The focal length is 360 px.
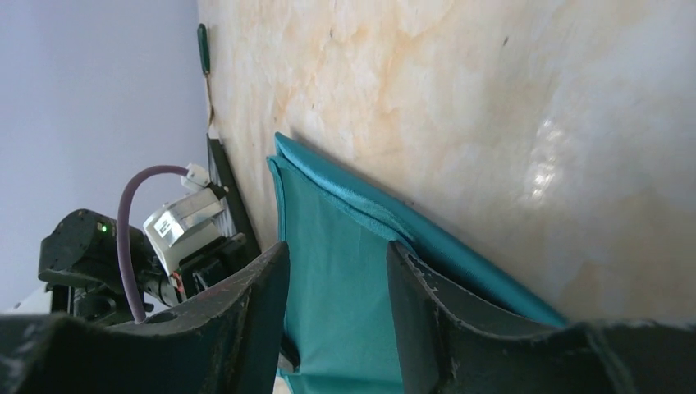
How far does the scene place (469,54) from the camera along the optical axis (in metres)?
0.104

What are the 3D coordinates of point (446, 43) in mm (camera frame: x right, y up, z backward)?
(31, 50, -112)

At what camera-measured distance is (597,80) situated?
75 millimetres

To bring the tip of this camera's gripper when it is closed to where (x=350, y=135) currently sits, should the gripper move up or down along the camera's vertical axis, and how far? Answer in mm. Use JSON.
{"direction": "up", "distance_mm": 53}

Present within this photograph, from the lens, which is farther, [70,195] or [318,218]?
[70,195]

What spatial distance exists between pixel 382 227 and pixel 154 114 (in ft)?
2.590

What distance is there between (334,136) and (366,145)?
0.037 m

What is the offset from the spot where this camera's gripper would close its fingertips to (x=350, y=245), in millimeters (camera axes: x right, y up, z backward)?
(5, -4, -42)

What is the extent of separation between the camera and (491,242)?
0.106 metres

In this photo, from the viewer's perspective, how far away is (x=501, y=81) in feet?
0.314

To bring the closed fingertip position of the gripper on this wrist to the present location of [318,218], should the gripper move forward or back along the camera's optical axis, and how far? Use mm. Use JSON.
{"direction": "forward", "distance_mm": 75}

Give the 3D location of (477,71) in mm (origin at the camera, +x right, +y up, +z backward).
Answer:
(37, 37, -103)

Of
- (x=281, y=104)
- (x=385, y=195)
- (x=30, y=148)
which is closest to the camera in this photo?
(x=385, y=195)

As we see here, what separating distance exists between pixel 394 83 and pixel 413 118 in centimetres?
1.9

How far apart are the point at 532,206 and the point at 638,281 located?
28 mm

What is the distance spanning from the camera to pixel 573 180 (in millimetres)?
82

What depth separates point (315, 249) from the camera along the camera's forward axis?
236 mm

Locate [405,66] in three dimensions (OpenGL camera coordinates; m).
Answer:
(0.022, 0.050, -0.133)

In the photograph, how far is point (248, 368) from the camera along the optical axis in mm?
84

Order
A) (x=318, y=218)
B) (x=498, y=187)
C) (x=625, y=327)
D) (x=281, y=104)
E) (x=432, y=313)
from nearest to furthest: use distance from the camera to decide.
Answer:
(x=625, y=327)
(x=432, y=313)
(x=498, y=187)
(x=318, y=218)
(x=281, y=104)

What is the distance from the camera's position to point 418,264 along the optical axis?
4.53 inches

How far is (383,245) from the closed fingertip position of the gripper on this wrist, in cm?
2.2

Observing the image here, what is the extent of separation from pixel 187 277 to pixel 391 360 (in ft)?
0.644

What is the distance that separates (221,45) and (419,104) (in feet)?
1.521

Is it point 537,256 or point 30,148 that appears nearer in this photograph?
point 537,256

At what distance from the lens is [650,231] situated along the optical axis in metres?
0.069

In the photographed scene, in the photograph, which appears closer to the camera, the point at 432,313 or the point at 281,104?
the point at 432,313
